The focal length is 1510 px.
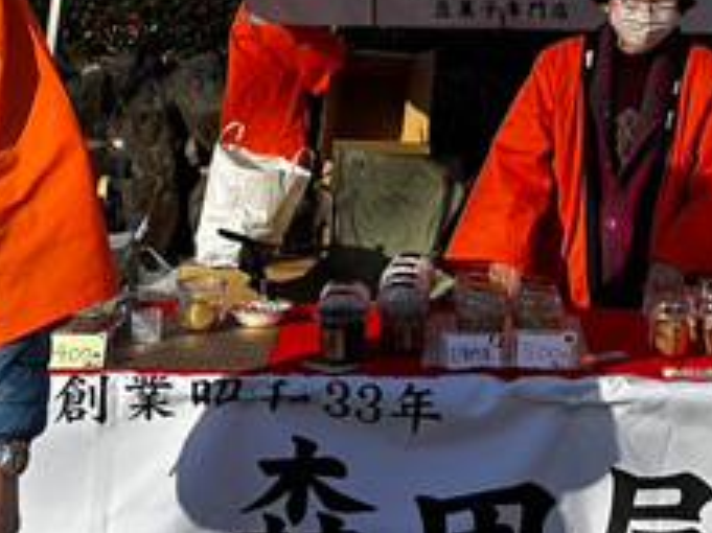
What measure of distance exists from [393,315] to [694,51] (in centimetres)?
150

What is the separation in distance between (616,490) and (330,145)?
405cm

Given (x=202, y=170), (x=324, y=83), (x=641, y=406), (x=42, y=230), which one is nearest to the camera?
(x=42, y=230)

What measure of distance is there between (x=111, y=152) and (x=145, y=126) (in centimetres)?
380

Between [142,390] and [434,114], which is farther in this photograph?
[434,114]

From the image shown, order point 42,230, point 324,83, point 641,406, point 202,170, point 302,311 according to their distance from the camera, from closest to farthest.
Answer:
point 42,230
point 641,406
point 302,311
point 324,83
point 202,170

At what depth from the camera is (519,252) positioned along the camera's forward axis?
4.09 m

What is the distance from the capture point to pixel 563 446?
115 inches

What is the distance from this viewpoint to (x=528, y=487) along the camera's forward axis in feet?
9.53

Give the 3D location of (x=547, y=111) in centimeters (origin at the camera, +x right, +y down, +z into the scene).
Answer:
(54, -43, 418)

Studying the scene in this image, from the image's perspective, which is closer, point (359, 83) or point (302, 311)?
point (302, 311)

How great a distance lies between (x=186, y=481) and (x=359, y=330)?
0.44m

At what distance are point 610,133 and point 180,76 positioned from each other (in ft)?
16.8

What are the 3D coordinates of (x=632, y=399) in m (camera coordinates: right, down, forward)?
(0.53, 0.25, 2.87)

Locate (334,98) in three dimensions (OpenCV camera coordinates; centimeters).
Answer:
(-10, -77, 692)

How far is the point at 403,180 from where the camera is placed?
641 centimetres

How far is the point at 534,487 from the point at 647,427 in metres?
0.25

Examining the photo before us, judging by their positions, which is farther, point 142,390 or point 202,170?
point 202,170

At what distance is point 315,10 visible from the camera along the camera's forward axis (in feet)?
20.1

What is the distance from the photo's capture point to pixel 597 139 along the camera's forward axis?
165 inches

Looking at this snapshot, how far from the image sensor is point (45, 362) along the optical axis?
1961 millimetres

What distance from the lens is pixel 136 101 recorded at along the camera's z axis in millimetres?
8865

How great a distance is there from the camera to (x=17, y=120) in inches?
74.4
